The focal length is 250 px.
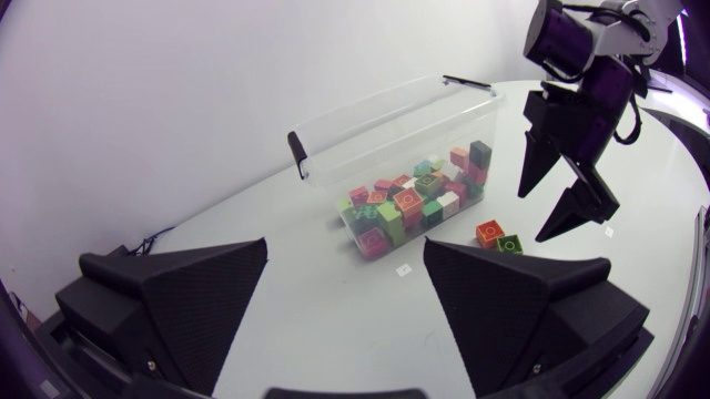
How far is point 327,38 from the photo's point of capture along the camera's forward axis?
58.6 cm

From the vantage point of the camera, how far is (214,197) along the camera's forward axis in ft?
2.15

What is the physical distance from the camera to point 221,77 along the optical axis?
0.53 meters

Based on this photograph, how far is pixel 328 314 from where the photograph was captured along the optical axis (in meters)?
0.30

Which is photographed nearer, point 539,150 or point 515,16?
point 539,150

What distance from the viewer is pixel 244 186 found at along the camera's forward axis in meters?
0.68

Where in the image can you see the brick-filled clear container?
(366, 150)

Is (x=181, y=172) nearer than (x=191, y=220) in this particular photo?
Yes

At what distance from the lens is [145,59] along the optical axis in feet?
1.37

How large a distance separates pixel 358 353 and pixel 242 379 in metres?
0.16

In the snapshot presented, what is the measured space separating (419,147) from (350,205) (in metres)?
0.10

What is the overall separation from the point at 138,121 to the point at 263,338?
0.59 metres

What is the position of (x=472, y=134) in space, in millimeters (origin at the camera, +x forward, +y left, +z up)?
(288, -162, 59)

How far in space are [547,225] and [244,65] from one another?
65.8 centimetres

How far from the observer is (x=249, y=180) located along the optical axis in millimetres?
675

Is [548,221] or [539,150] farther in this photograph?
[539,150]

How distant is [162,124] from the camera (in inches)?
20.11

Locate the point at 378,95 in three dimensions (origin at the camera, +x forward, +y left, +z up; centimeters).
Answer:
(40.5, -5.8, 14.3)
